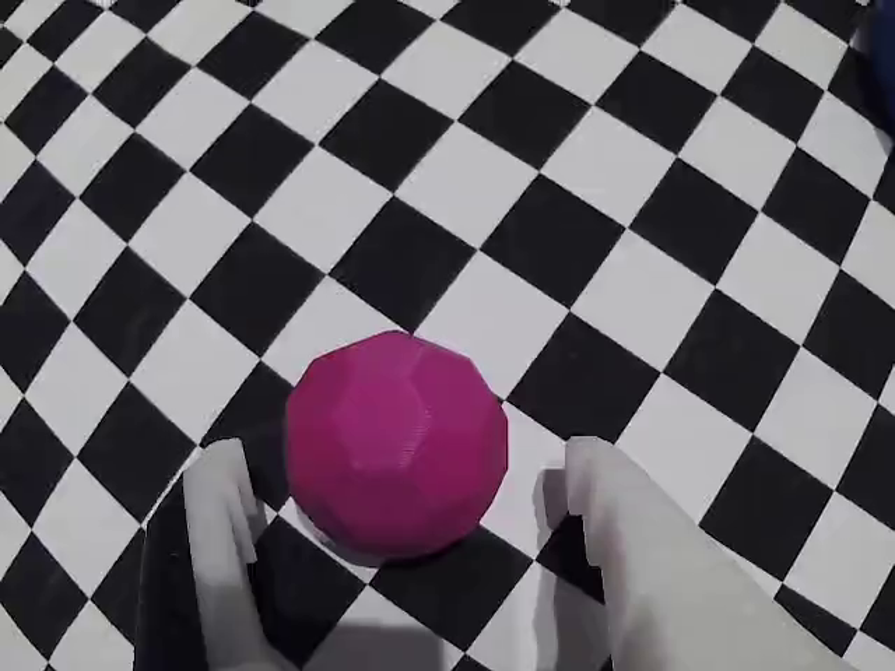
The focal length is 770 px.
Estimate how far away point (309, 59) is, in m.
0.15
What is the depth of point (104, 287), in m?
0.14
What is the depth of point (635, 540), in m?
0.09
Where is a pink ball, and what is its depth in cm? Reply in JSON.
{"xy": [396, 450], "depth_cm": 9.8}
